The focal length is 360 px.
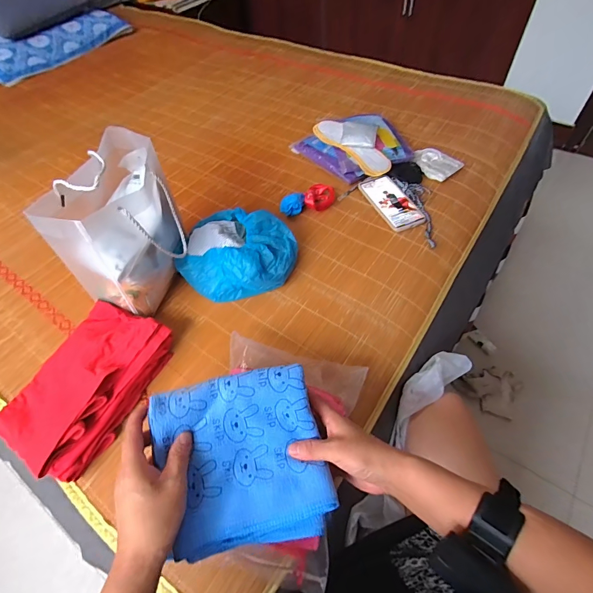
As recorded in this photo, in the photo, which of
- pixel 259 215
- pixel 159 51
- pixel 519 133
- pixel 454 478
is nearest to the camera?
pixel 454 478

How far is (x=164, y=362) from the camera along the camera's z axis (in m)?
0.60

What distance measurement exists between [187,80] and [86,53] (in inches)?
21.91

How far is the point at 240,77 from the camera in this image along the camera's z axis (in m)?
1.29

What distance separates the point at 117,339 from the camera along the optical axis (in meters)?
0.57

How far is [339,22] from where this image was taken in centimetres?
202.0

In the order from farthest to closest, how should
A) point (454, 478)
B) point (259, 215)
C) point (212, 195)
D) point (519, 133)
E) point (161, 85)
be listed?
point (161, 85), point (519, 133), point (212, 195), point (259, 215), point (454, 478)

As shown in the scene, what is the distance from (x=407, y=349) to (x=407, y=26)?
6.338ft

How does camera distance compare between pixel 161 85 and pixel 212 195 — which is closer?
pixel 212 195

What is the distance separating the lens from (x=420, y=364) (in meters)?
0.65

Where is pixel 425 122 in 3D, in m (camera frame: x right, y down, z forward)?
(0.364, -0.492, 1.017)

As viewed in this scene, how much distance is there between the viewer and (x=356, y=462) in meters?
0.38

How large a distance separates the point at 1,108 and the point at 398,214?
1.37 meters

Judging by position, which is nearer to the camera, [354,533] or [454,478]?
[454,478]

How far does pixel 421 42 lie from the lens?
72.81 inches

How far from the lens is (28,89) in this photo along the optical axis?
51.58 inches

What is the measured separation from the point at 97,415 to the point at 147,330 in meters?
0.14

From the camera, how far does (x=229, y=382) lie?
16.47 inches

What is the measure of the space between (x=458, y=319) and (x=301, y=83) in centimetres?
96.6

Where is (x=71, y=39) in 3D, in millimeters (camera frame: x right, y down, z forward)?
(-920, -1053, 1473)

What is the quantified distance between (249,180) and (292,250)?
302 millimetres

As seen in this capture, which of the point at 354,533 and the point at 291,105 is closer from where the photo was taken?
the point at 354,533

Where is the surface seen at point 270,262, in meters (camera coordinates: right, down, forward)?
(-0.047, -0.063, 0.659)
